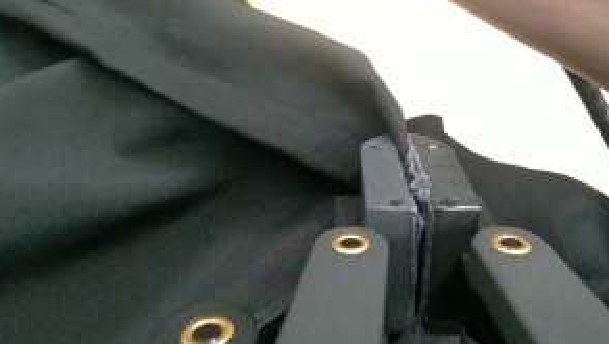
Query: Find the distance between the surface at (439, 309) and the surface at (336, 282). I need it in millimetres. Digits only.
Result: 31
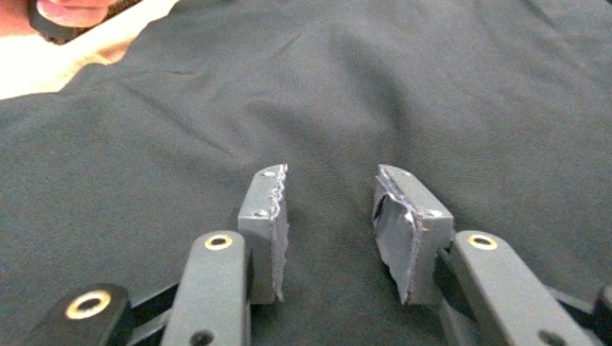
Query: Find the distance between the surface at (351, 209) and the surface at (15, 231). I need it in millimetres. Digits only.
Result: 148
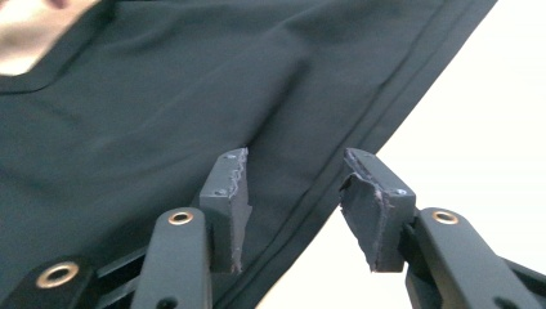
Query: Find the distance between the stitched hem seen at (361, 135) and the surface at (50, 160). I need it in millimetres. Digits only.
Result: 198
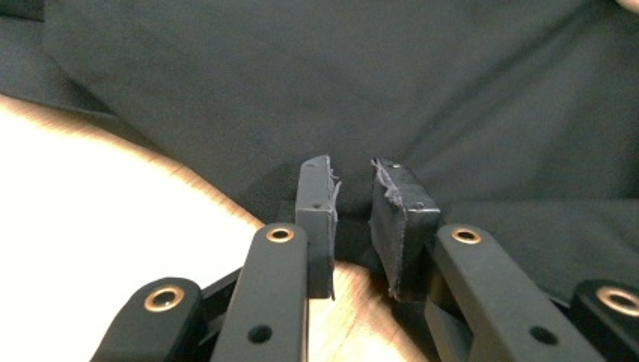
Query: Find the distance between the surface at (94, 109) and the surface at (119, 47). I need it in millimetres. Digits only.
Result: 20
